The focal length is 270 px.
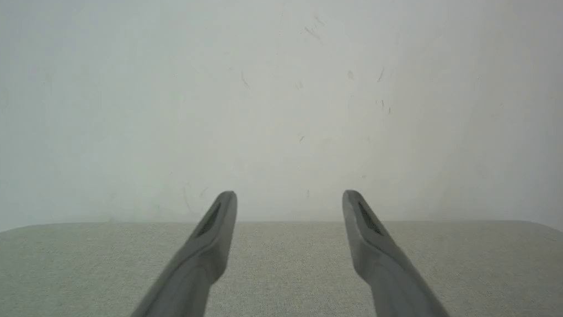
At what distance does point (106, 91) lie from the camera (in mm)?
491

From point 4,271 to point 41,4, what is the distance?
0.397 m

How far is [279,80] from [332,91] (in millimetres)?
106

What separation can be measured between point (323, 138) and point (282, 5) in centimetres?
25.8

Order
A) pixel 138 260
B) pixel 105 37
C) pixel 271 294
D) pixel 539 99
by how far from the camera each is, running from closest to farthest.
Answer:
pixel 271 294 < pixel 138 260 < pixel 105 37 < pixel 539 99

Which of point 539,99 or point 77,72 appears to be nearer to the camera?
point 77,72

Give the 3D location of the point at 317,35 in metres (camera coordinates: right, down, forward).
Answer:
(0.065, -0.223, 0.486)

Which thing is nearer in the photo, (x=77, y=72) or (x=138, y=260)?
(x=138, y=260)

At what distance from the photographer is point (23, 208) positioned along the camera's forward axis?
1.837 feet

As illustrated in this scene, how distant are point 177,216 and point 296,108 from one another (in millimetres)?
342

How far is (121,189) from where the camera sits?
0.563m

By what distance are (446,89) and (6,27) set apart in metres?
0.801

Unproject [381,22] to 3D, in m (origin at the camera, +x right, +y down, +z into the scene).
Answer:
(0.184, -0.251, 0.488)

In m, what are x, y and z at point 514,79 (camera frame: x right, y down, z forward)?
(0.512, -0.174, 0.552)

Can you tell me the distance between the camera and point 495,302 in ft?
0.987

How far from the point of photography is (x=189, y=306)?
0.065m

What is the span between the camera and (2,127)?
1.633ft

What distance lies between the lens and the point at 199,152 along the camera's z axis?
0.549 meters

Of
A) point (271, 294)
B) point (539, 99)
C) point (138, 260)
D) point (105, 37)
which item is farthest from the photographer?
point (539, 99)

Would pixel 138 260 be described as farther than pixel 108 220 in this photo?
No

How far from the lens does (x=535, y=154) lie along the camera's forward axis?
628 millimetres

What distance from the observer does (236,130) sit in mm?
539

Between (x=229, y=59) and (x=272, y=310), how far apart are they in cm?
40.1
